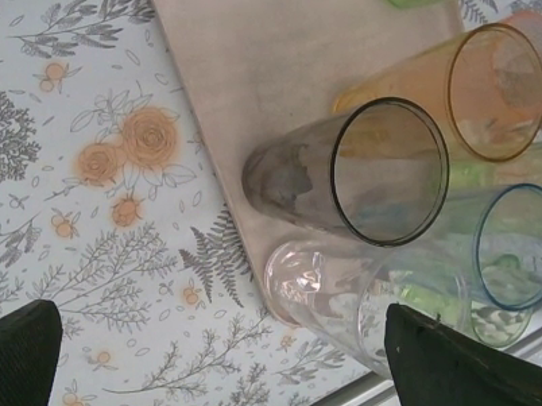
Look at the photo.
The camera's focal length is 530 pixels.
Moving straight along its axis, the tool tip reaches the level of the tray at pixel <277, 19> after 319 millimetres.
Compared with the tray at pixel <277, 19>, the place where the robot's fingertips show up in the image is lower.
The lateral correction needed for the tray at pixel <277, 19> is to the right.
